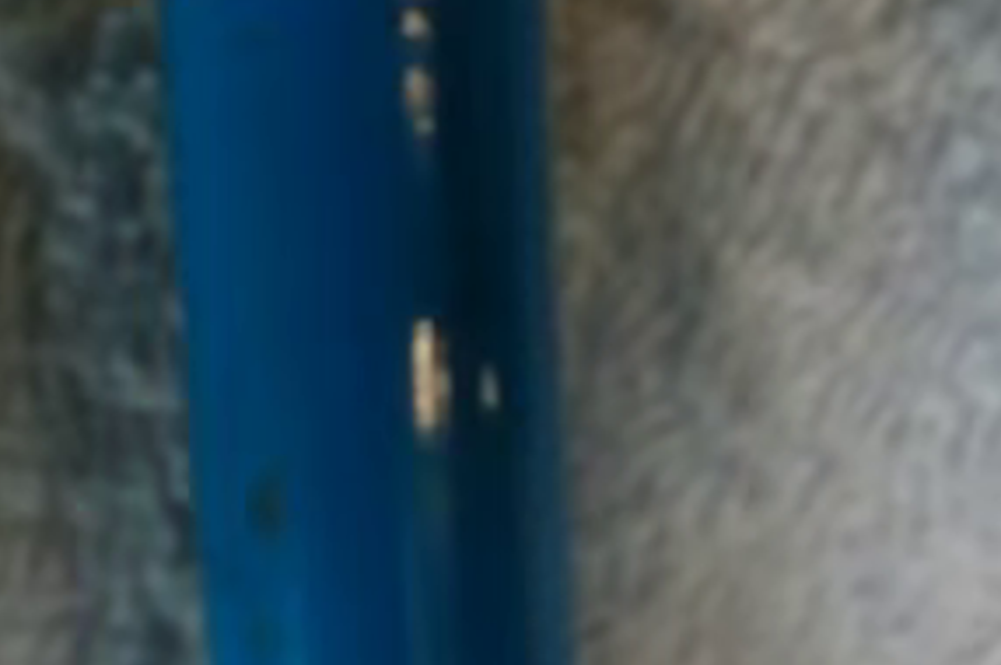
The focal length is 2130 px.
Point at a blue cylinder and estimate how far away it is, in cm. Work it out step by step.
Pixel: (390, 526)
Edges: (206, 631), (570, 612)
Span in the image = √((570 − 206)² + (631 − 612)²) = 364 px
Real span ≈ 1.4 cm
Distance from the camera = focal length × real span ÷ span in the image = 2130 × 1.4 ÷ 364 = 8.2 cm
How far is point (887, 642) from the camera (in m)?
0.103
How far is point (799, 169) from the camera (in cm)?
9.9
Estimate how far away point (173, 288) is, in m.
0.100
